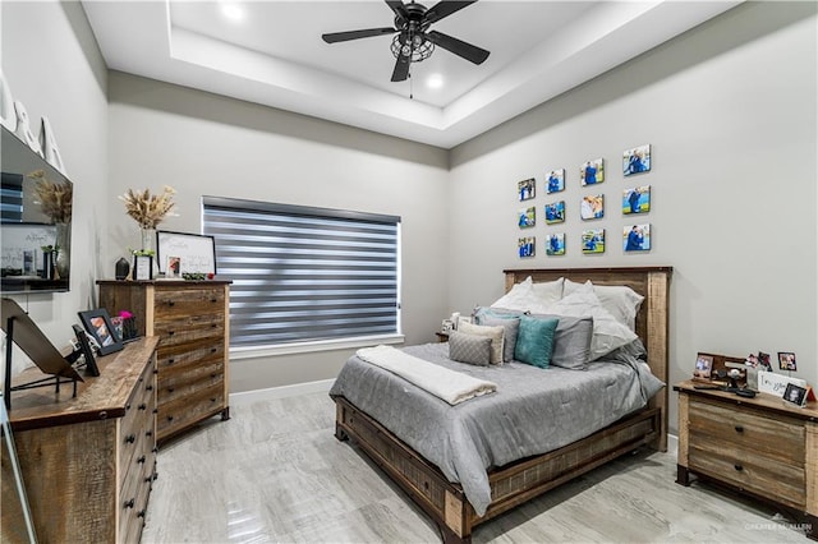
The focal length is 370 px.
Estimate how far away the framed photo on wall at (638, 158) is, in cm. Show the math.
Endpoints: (637, 146), (636, 174)
Actual size ≈ 23.1 cm
Size in pixels = √((637 − 636)² + (174 − 146)²) = 28 px
Distance = focal length × actual size ÷ size in pixels = 370 × 23.1 ÷ 28 = 305.2 cm
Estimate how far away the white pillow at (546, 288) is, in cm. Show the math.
Endpoints: (531, 288), (564, 288)
Actual size ≈ 30.5 cm
Size in pixels = 564 − 531 = 33 px
Distance = focal length × actual size ÷ size in pixels = 370 × 30.5 ÷ 33 = 342.0 cm
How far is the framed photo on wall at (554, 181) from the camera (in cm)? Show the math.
Endpoints: (555, 169), (555, 193)
Actual size ≈ 23.9 cm
Size in pixels = 193 − 169 = 24 px
Distance = focal length × actual size ÷ size in pixels = 370 × 23.9 ÷ 24 = 368.5 cm
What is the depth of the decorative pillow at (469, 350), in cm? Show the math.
Endpoints: (448, 348), (491, 348)
Actual size ≈ 32.6 cm
Size in pixels = 491 − 448 = 43 px
Distance = focal length × actual size ÷ size in pixels = 370 × 32.6 ÷ 43 = 280.5 cm
